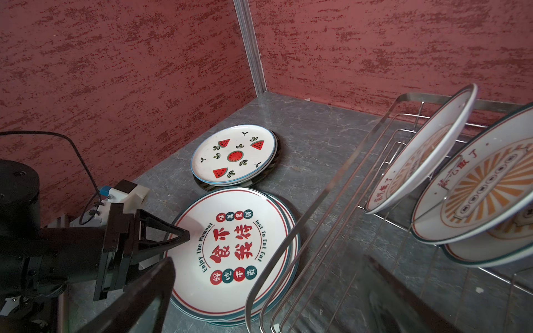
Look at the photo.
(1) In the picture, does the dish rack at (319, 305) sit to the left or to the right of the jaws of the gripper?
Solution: Right.
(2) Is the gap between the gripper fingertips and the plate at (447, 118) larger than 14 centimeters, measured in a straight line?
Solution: Yep.
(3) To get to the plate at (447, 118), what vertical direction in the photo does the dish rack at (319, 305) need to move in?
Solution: Up.
